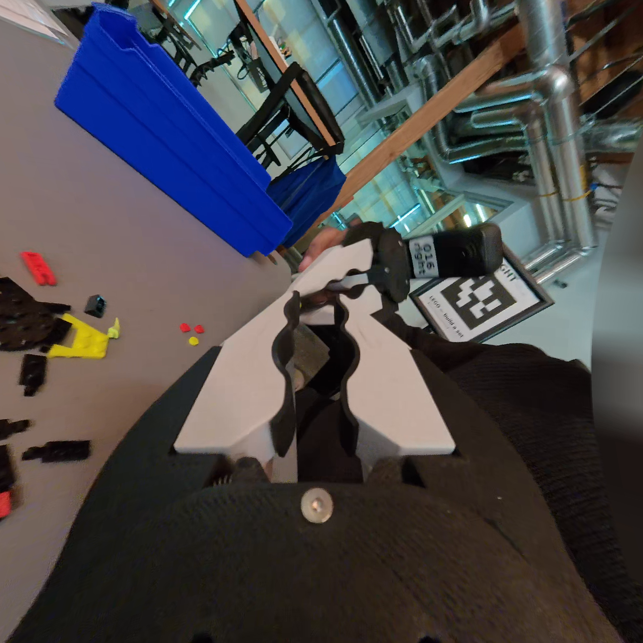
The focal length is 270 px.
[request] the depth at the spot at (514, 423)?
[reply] approx. 272 millimeters
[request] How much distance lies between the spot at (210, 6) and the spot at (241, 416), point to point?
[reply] approx. 7914 millimeters
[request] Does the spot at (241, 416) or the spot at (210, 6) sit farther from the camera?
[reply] the spot at (210, 6)
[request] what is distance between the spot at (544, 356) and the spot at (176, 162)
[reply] approx. 532 millimeters
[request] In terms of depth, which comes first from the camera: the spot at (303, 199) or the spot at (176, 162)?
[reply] the spot at (176, 162)
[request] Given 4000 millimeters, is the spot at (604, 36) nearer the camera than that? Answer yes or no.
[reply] yes
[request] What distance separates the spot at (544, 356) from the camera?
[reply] approx. 353 millimeters
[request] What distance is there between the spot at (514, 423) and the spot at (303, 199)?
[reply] approx. 1865 millimeters
